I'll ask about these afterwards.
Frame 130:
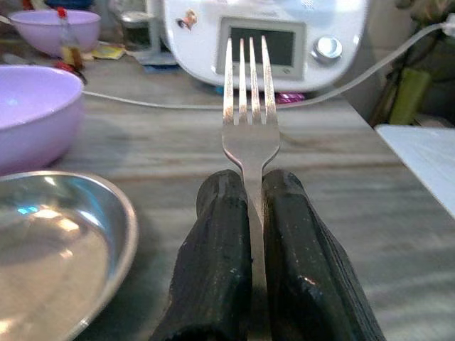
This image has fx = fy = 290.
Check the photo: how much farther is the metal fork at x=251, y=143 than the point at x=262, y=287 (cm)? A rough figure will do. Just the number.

4

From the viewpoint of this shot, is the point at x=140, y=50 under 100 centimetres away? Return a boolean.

True

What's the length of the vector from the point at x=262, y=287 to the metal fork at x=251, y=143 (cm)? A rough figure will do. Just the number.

6

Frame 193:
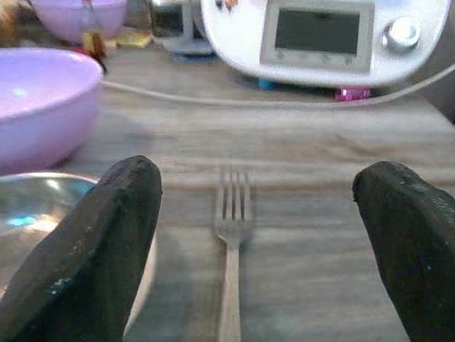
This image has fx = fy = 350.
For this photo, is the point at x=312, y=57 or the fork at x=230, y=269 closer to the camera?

fork at x=230, y=269

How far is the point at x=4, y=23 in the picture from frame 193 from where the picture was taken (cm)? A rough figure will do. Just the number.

47

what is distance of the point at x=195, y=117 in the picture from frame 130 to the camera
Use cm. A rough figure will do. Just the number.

36

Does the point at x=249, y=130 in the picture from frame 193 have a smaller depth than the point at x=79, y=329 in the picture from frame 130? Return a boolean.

False

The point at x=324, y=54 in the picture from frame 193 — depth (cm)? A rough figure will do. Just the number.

37

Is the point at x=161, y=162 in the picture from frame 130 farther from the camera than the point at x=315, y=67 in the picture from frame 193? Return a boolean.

False

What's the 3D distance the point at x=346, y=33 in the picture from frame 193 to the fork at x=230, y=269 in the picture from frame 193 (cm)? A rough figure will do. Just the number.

31

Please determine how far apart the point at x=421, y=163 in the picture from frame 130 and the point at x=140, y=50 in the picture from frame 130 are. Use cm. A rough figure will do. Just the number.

51

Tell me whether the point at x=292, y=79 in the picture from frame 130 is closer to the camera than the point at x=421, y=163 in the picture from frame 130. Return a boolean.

False

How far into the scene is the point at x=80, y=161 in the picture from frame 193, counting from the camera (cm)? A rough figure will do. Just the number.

25

